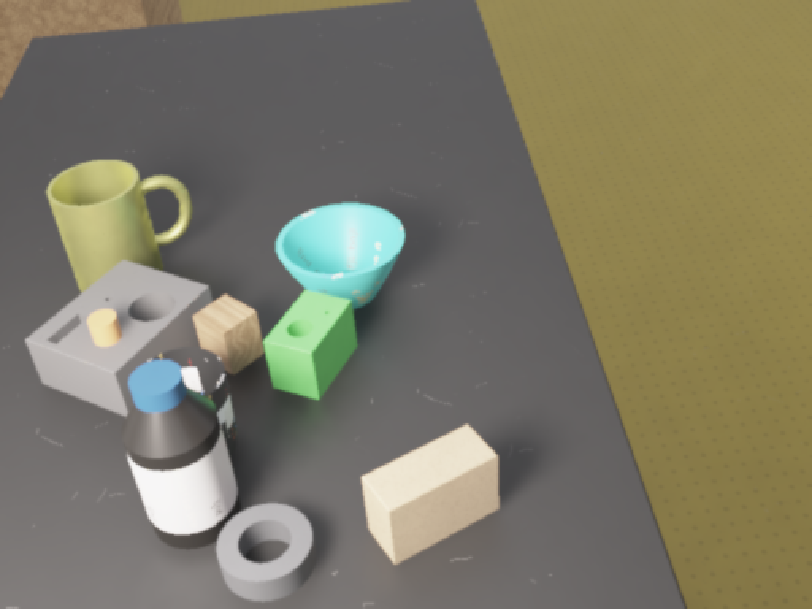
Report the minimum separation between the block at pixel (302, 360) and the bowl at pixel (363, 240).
1.0 cm
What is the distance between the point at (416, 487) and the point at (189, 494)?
13.3 cm
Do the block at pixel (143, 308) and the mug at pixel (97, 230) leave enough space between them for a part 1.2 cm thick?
No
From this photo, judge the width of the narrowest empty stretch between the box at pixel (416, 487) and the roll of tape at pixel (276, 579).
3.5 cm
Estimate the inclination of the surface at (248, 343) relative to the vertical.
0 deg
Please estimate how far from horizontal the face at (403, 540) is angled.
90 deg
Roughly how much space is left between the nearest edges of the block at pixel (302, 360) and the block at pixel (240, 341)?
2.6 cm
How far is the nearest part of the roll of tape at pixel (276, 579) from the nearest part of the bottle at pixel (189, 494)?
0.8 cm
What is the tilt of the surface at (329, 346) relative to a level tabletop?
89 deg
